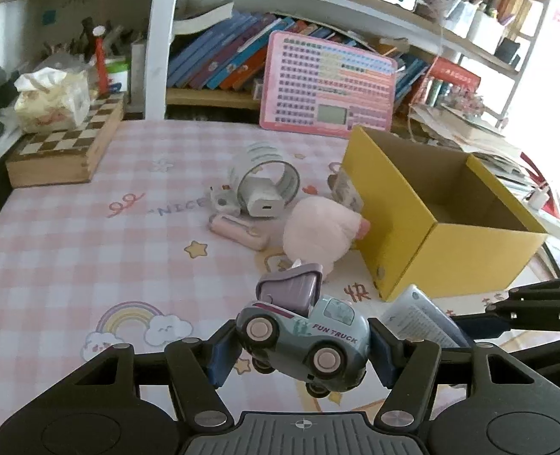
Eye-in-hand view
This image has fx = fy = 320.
Give the depth of the grey-blue toy truck at [304, 344] relative to the camera.
0.114 m

Give the depth of the pink toy tablet at [330, 82] relative to the camera.
0.637 m

Give the depth of the tissue pack at [50, 97] relative to the camera.
0.364 m

Give the depth of the white charger at [264, 203] relative to the camera.
0.389 m

Give the depth of the open yellow box at [448, 248] relative to the camera.
0.291 m

